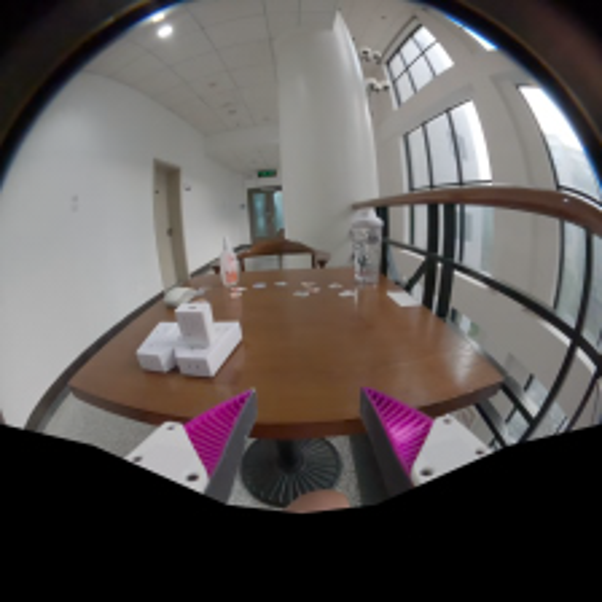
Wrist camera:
Find the depth of the point at (307,224). No need to be exact. Spell it out.
One hundred seventy-five centimetres

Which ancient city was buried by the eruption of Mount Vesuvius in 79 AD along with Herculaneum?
The Roman city of Pompeii was buried by that eruption.

Please report how much more distance separates the camera from the point at (224,181) than from the worktop near (337,364). No need to be exact. Spell it out.
Five hundred twenty-eight centimetres

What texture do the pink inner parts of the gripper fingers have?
Ridged, with parallel lines

For the log: distance between the worktop near (337,364) and the point at (275,369)? No need to be exact. Spell it out.
Nine centimetres

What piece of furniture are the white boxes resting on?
Table

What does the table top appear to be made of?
Brown wood

